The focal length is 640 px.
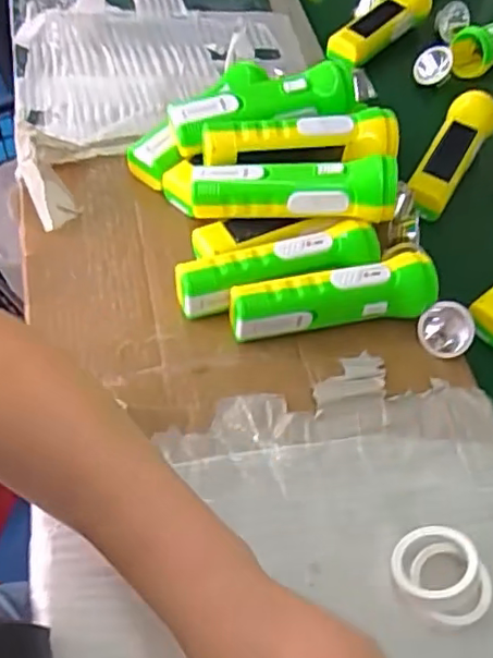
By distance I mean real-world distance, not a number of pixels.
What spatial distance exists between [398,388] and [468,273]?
0.28 metres

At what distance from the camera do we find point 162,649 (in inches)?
13.89

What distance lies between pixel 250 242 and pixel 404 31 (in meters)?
0.38

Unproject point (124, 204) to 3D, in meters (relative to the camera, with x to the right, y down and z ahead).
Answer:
(-0.103, -0.102, 0.585)

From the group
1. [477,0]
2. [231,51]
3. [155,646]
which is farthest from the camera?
[477,0]

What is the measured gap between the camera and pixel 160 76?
67.0cm

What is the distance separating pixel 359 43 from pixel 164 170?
286 mm

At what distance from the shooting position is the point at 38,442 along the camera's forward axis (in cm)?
32.8

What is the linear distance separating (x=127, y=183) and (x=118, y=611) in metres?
0.37

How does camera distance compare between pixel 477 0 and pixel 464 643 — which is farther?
pixel 477 0

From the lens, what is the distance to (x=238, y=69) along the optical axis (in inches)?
23.95

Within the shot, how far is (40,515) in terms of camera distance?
396 millimetres

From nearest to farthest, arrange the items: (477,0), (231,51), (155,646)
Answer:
(155,646)
(231,51)
(477,0)

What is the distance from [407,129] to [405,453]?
405mm

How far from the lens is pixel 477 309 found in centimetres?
51.0

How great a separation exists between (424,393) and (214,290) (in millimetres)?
176

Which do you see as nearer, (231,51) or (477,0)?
(231,51)

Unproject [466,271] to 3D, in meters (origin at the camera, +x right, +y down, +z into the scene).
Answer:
(0.241, -0.057, 0.702)

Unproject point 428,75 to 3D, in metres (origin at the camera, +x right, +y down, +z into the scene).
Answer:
(0.194, -0.259, 0.711)

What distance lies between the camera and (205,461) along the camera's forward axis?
435 mm

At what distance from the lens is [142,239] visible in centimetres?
56.0

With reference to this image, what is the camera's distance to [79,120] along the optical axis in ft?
2.03
